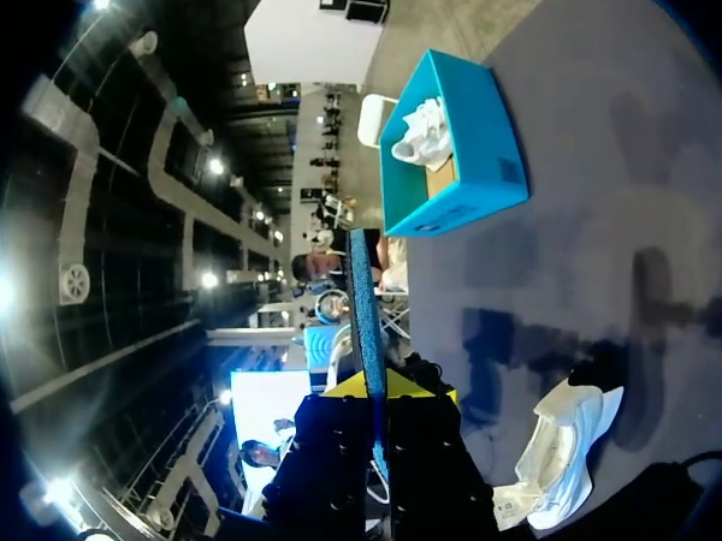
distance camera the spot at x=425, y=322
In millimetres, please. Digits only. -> 759
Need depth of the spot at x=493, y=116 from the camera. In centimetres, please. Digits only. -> 32.4
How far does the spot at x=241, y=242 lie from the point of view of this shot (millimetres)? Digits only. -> 7004
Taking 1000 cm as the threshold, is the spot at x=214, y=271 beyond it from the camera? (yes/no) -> No.
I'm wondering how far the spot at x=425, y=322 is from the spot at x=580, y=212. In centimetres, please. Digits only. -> 58.6
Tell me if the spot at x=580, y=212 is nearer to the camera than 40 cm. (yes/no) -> Yes.
